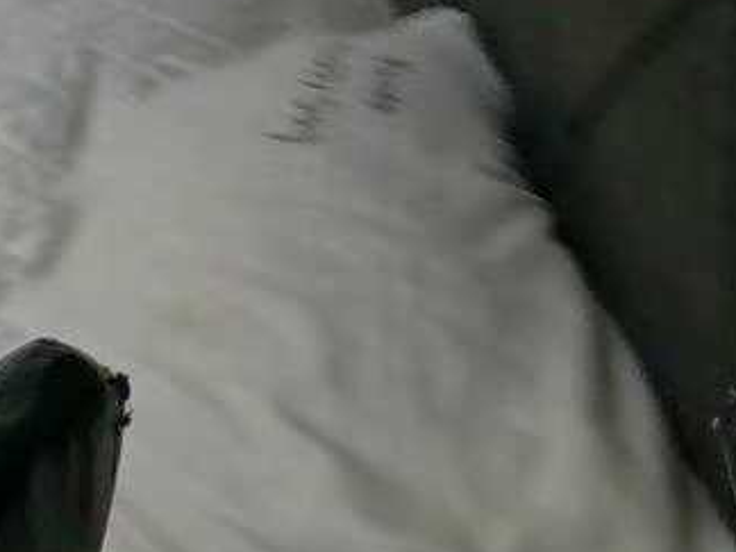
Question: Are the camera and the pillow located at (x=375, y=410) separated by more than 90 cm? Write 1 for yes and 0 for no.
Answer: 0

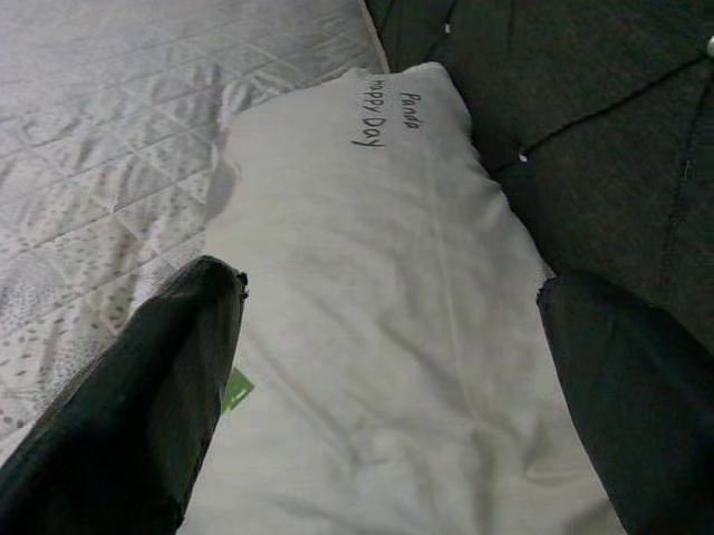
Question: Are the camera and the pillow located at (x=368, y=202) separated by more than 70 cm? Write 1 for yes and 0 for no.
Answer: 0

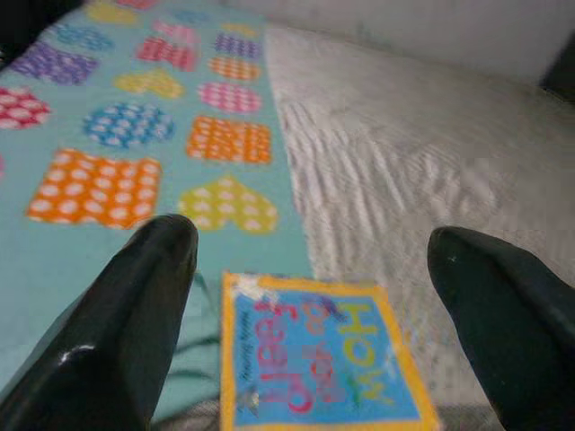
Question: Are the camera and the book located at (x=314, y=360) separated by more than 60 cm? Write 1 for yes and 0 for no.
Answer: 0

